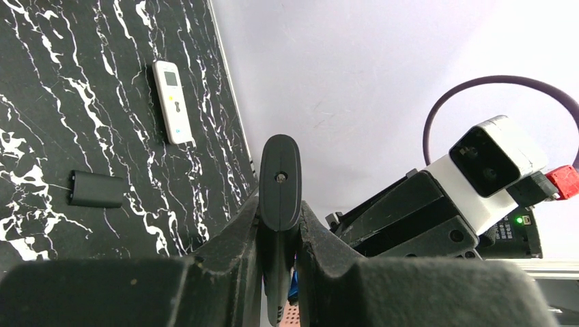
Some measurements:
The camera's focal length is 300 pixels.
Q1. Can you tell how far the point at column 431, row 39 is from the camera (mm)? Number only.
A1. 629

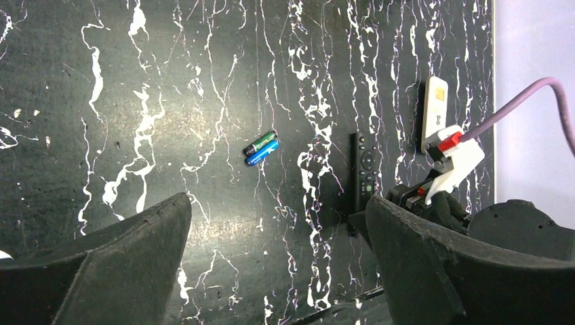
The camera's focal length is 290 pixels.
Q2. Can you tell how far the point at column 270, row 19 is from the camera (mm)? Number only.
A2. 351

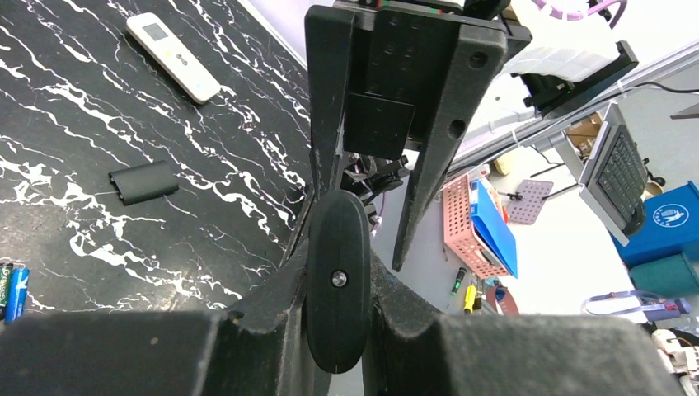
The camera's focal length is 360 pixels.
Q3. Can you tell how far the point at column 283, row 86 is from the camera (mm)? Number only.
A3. 662

